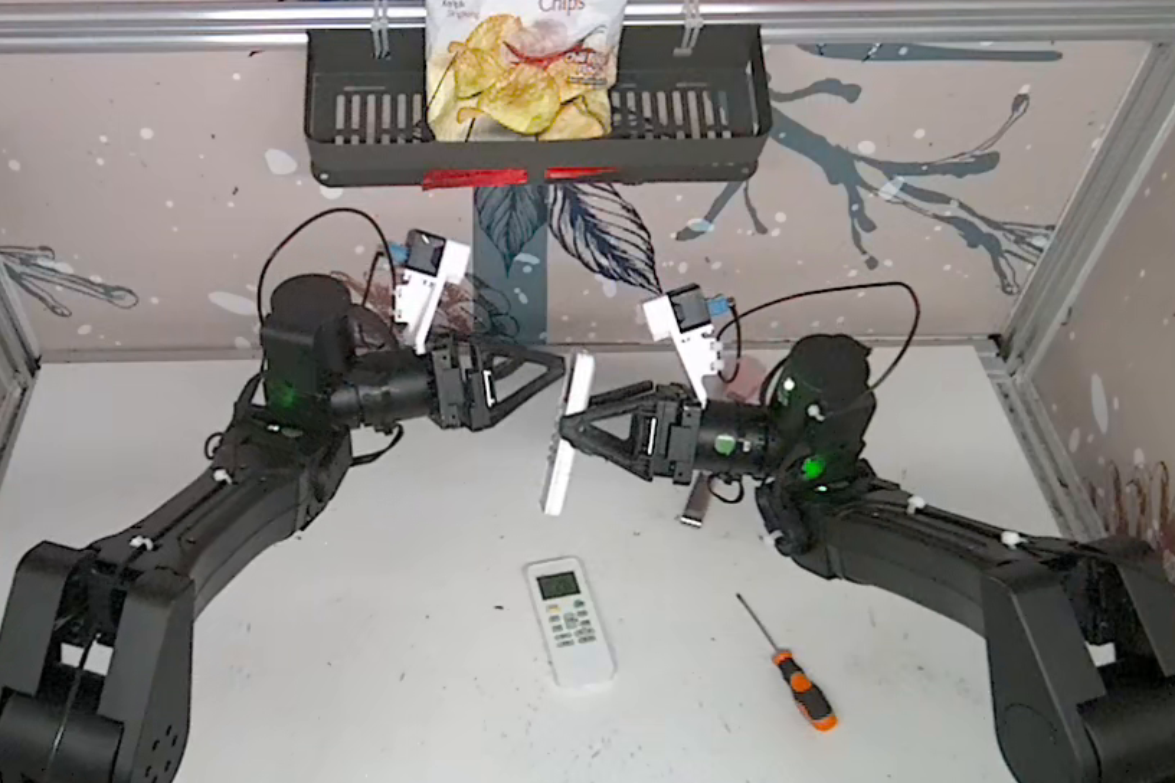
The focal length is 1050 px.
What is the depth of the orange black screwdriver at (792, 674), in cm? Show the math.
Edges: (755, 615), (829, 733)
True size ≈ 12.6 cm
Size in pixels = √((829 - 755)² + (733 - 615)²) = 139 px
Depth = focal length · true size / size in pixels = 1050 · 12.6 / 139 = 95.2 cm
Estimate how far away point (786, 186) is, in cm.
111.8
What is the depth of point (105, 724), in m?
0.530
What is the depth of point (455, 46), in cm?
88.5
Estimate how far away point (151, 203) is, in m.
1.126
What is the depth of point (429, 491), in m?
0.819
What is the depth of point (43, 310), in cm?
122.9
